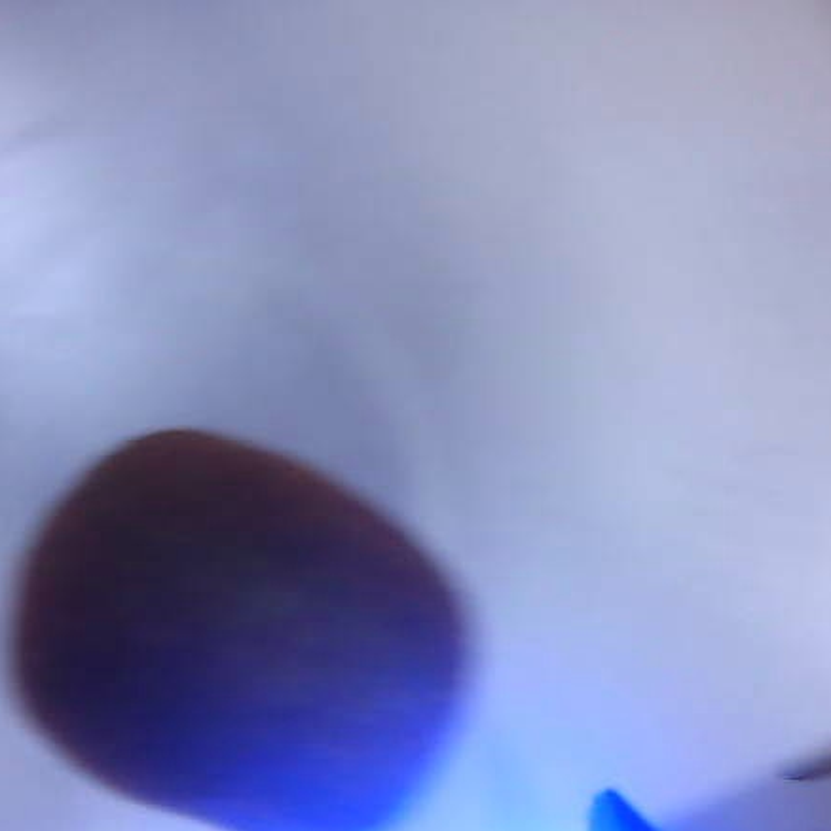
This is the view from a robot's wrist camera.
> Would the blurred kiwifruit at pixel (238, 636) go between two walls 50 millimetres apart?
no
